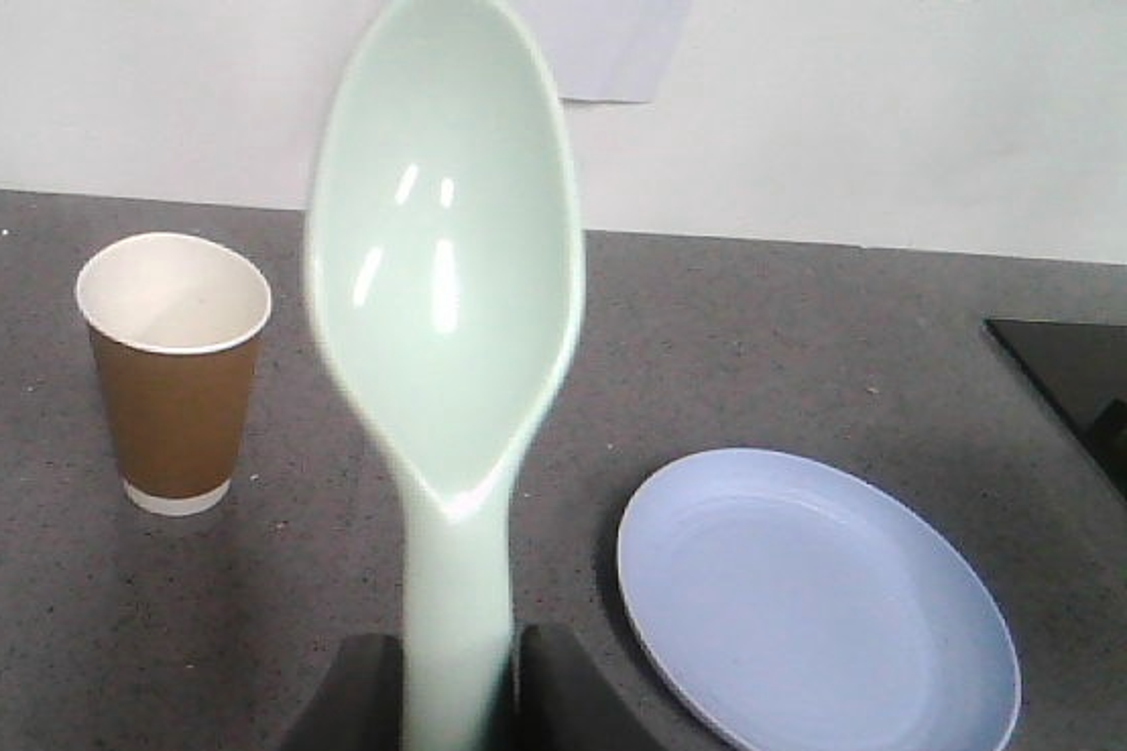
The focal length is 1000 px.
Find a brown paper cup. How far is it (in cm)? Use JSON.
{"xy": [173, 371], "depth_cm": 45.3}
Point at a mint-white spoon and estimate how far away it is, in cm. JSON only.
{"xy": [448, 267], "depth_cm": 13.4}
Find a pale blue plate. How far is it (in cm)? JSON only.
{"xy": [816, 617], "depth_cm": 56.9}
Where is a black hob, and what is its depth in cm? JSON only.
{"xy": [1073, 387], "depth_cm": 78.5}
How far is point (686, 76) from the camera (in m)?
0.75
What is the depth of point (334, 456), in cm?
59.5
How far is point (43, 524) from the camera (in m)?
0.52
